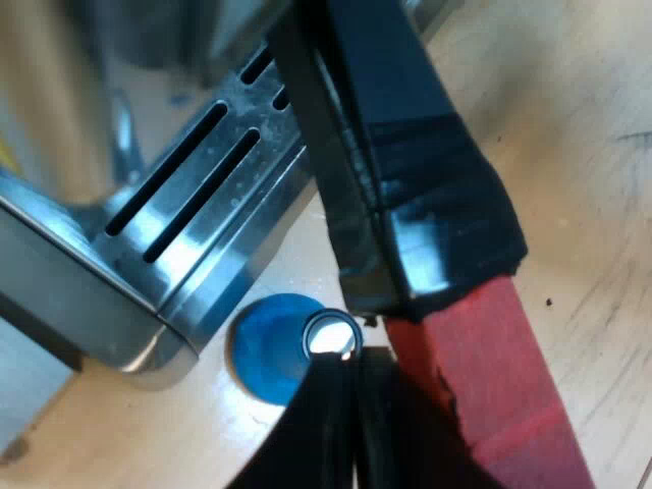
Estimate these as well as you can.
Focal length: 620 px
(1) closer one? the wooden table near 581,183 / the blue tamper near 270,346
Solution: The blue tamper is in front.
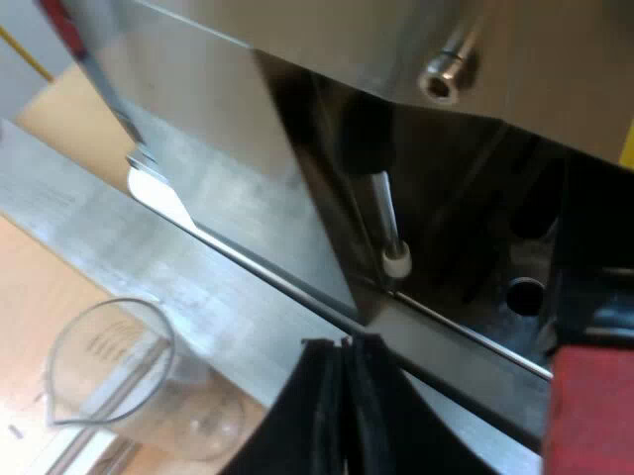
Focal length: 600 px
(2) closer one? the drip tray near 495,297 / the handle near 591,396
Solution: The handle is in front.
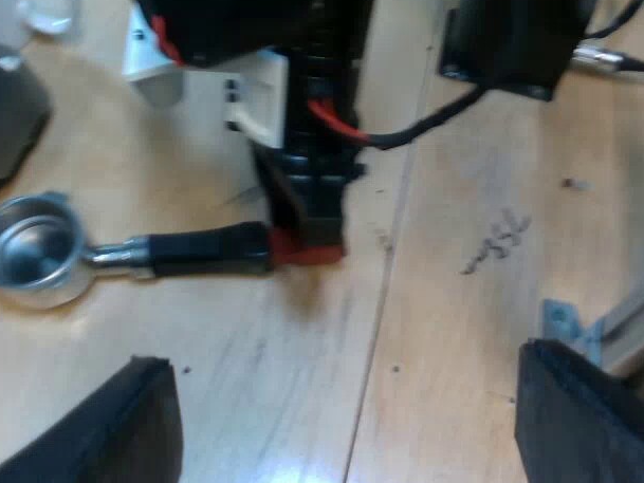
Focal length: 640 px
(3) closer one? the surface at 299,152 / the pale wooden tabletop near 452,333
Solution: The surface at 299,152 is in front.
